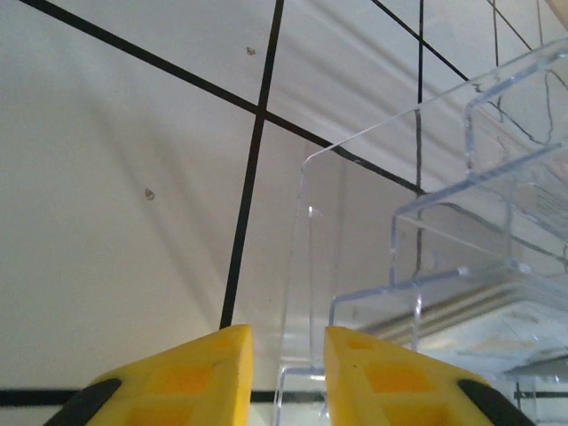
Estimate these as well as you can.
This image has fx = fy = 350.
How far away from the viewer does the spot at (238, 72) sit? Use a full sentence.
The spot at (238, 72) is at a depth of 13.2 cm.
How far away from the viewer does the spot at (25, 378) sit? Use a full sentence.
The spot at (25, 378) is at a depth of 8.2 cm.
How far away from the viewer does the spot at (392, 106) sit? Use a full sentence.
The spot at (392, 106) is at a depth of 18.5 cm.
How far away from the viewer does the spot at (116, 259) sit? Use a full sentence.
The spot at (116, 259) is at a depth of 9.7 cm.
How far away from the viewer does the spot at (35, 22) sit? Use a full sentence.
The spot at (35, 22) is at a depth of 9.5 cm.
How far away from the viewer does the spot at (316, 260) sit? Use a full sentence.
The spot at (316, 260) is at a depth of 13.8 cm.
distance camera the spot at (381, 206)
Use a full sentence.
The spot at (381, 206) has a depth from the camera of 16.6 cm.
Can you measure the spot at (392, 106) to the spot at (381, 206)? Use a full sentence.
distance from the spot at (392, 106) to the spot at (381, 206) is roughly 5.8 cm
